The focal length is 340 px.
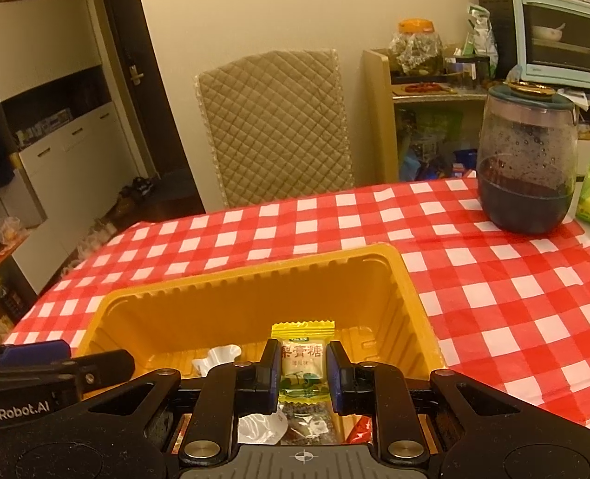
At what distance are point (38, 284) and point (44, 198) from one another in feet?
1.826

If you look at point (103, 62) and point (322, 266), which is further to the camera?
point (103, 62)

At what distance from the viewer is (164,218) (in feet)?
7.869

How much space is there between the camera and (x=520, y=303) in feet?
0.879

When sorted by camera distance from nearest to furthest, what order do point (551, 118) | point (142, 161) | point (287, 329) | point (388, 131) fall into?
point (287, 329), point (551, 118), point (388, 131), point (142, 161)

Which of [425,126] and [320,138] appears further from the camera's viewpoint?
[425,126]

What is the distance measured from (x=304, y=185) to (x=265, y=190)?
12.5cm

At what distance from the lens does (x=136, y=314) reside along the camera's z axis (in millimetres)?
298

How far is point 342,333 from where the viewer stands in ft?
0.949

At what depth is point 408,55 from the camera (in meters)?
0.887

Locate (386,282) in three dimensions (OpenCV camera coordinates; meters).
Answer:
(0.071, 0.033, 0.261)

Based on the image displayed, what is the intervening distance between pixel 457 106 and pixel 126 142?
2.725 metres

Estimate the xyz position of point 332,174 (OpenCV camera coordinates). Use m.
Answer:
(0.116, -0.204, 1.075)

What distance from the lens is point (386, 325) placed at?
0.825 ft

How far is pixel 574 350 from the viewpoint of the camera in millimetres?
209

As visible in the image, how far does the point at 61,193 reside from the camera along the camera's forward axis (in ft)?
6.525

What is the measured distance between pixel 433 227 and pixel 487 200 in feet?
0.246

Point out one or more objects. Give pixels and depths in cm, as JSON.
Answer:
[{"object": "orange plastic tray", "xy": [253, 274], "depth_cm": 28.1}, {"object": "yellow-wrapped candy", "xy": [303, 357], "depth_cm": 13.1}]
